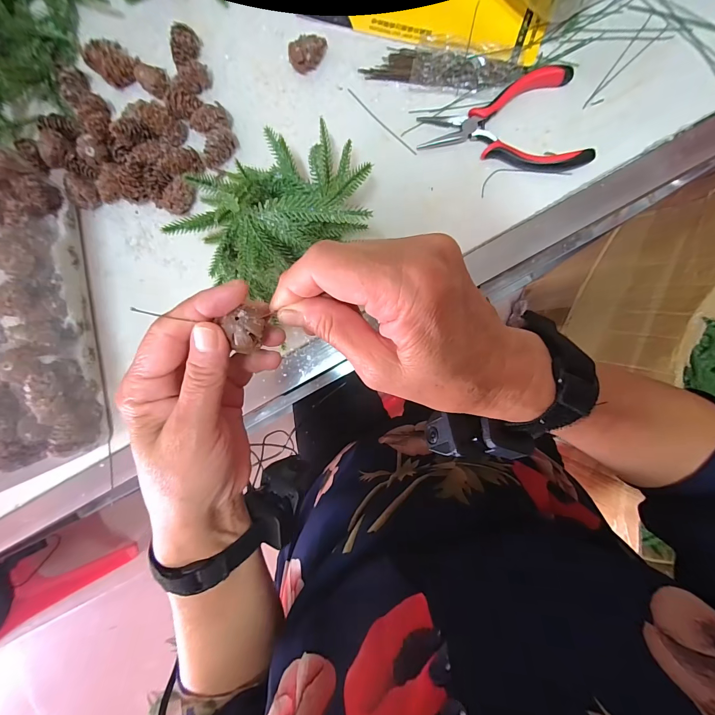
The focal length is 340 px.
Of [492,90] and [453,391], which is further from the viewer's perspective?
[492,90]

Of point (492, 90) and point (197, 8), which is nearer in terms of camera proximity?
point (492, 90)

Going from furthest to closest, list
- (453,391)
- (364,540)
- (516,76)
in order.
(516,76), (364,540), (453,391)

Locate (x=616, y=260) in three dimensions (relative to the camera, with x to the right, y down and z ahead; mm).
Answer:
(524, -196, 680)

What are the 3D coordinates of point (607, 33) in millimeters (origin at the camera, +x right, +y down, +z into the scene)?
(212, -274, 284)

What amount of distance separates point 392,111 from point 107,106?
27.3 cm

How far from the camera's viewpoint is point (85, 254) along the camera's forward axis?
326 millimetres

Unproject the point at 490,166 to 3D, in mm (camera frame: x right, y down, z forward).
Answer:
(116, -167, 293)

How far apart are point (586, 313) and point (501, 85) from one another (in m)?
0.551

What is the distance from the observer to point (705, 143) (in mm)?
273

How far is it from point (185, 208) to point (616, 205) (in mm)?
377

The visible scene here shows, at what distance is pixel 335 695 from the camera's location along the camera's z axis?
0.181 metres

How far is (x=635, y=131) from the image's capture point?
280 mm

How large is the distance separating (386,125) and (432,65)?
0.059m

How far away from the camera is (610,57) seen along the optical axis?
0.284 metres

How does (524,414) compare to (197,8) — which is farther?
(197,8)

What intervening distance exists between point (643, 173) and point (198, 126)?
1.263 feet

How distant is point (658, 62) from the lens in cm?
28.0

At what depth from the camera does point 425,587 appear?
0.216m

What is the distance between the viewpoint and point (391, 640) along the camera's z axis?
0.644 ft

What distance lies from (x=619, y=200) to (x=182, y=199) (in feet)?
1.245

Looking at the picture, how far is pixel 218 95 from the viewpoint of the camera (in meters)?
0.318

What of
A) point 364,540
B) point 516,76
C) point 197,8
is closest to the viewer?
point 364,540
